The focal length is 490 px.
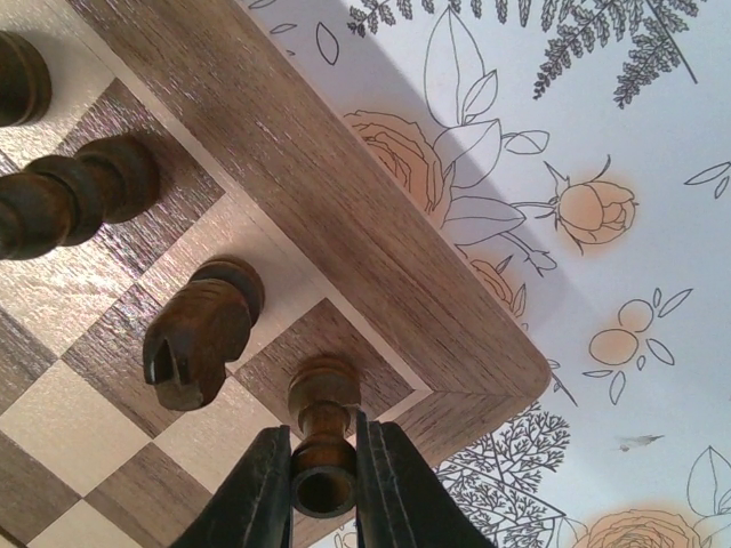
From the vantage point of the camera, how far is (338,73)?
11.5 centimetres

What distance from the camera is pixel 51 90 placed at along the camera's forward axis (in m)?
0.092

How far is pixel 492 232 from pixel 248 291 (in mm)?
65

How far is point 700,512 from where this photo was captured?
0.516ft

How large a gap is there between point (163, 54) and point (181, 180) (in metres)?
0.024

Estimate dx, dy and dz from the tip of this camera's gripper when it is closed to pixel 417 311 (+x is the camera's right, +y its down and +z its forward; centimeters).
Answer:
(1.8, -2.7, 1.4)

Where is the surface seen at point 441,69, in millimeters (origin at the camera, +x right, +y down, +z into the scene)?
(17, -47, 115)

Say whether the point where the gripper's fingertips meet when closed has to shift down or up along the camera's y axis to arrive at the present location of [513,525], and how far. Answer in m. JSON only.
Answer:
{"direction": "down", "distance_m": 0.046}

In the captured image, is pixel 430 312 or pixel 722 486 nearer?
pixel 430 312

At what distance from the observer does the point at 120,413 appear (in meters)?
0.116

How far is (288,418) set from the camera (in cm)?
11.7

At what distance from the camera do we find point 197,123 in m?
0.095

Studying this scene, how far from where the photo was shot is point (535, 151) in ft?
0.400

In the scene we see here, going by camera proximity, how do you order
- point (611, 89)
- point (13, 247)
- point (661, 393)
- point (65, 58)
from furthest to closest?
1. point (661, 393)
2. point (611, 89)
3. point (65, 58)
4. point (13, 247)

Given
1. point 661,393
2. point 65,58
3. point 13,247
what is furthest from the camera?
point 661,393

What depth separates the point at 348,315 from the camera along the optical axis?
0.109m

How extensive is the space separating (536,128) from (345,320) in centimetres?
6.4

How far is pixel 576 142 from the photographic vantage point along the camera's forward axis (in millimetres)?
121

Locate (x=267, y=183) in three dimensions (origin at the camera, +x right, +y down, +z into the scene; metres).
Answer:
(-0.020, -0.019, 0.099)

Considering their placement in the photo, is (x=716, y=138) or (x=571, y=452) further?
(x=571, y=452)

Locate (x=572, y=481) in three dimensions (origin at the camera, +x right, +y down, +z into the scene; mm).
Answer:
(63, 63, 154)

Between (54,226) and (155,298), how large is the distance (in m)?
0.042

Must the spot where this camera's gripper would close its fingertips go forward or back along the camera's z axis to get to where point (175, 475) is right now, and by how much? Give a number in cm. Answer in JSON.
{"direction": "forward", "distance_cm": 2.7}

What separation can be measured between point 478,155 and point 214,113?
6.3cm

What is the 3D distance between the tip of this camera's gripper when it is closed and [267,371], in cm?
2.7

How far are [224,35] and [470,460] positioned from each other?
5.20 inches
